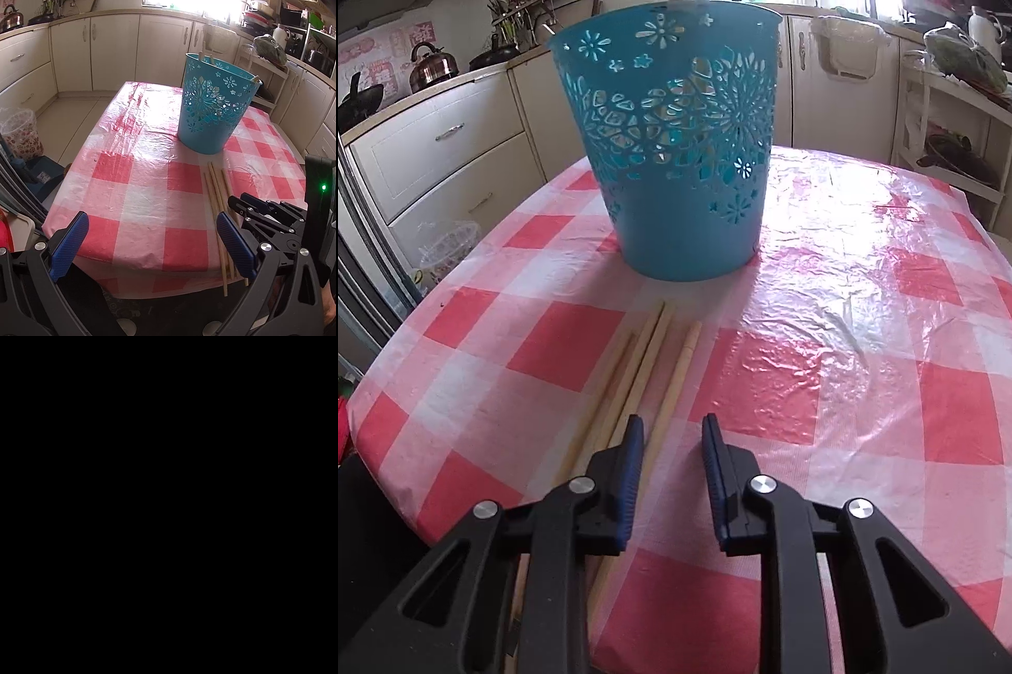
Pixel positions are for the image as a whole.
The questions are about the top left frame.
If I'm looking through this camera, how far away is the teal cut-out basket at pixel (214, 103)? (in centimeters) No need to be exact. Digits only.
21
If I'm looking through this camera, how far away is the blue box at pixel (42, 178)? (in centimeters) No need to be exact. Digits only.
61
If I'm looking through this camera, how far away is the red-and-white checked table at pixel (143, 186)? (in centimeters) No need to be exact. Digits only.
22
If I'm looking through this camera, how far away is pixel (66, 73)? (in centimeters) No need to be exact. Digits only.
97
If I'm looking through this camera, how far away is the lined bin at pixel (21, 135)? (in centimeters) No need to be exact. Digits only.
51
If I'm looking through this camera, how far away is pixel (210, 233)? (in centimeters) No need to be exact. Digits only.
19
